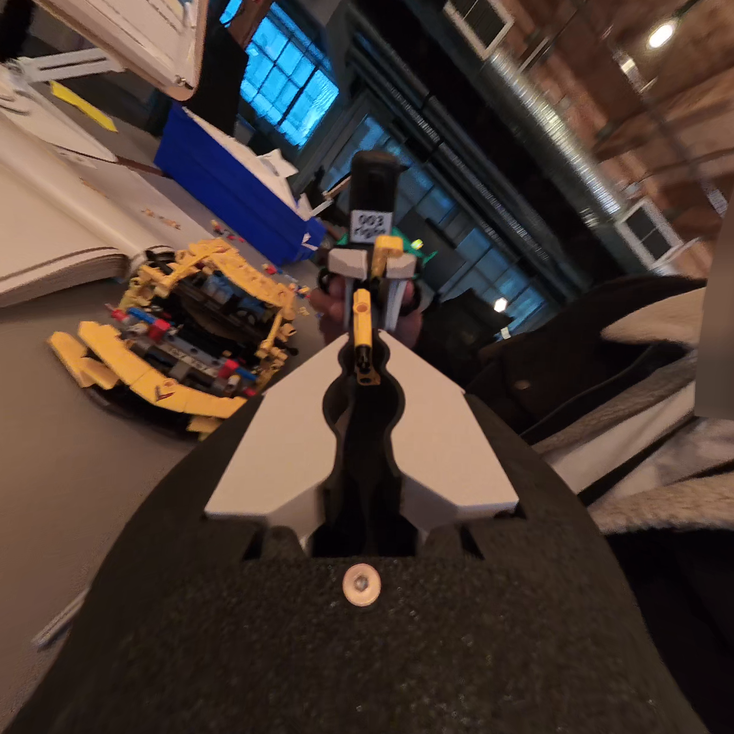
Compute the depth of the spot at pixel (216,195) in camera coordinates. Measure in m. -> approx. 0.560 meters
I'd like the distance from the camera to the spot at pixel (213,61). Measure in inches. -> approx. 46.3 inches
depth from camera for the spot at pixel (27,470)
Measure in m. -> approx. 0.132 meters
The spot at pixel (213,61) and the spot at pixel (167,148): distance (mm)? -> approx. 1029 millimeters
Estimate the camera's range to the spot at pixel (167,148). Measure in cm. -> approx. 53.5 centimeters
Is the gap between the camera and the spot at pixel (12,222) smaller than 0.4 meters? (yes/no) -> yes
